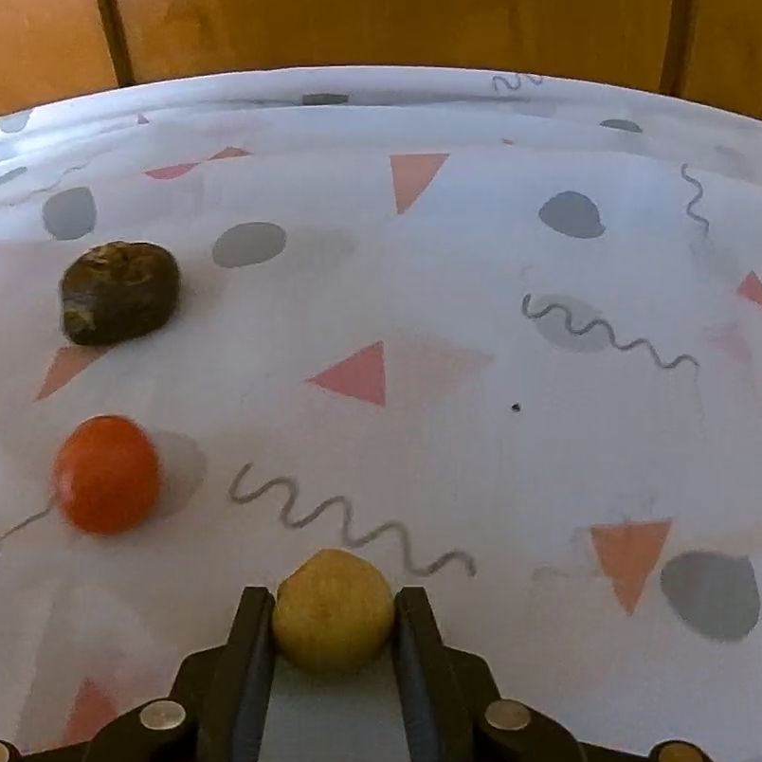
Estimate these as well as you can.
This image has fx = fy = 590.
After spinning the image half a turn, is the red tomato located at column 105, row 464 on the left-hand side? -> No
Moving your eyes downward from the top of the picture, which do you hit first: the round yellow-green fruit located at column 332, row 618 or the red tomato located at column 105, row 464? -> The red tomato
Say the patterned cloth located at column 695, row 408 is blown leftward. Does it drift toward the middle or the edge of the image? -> The middle
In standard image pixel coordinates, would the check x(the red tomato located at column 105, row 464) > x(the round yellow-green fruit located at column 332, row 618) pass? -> No
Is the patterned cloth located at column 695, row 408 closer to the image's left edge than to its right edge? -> No
